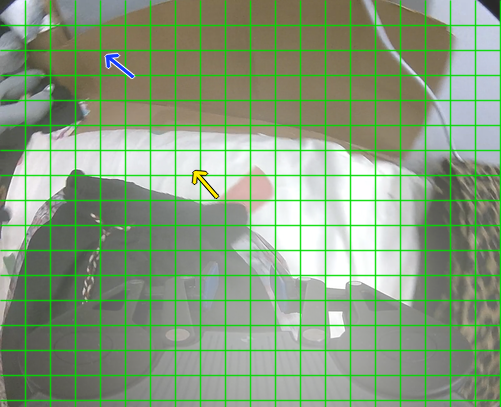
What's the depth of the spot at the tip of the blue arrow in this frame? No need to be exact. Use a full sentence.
The distance between the lens and the spot at the tip of the blue arrow is 365 millimeters.
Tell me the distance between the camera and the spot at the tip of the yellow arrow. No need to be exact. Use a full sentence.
Judging by eye, the spot at the tip of the yellow arrow is 308 millimeters from the camera.
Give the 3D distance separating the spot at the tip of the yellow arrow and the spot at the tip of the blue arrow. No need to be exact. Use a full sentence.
The distance separating the spot at the tip of the yellow arrow and the spot at the tip of the blue arrow is roughly 392 millimeters.
